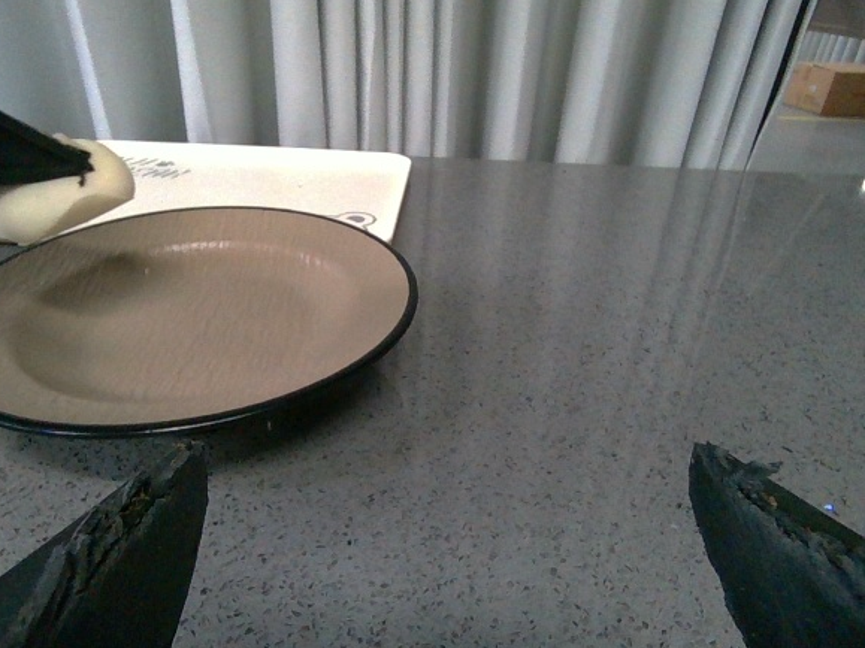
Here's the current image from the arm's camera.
Estimate the left/right move needed to align the gripper with the tan plate seen at column 175, row 320.
=> 4.9 in to the left
fingertips to the tan plate seen at column 175, row 320, forward component along the gripper's pointing direction only?
=> About 8.2 in
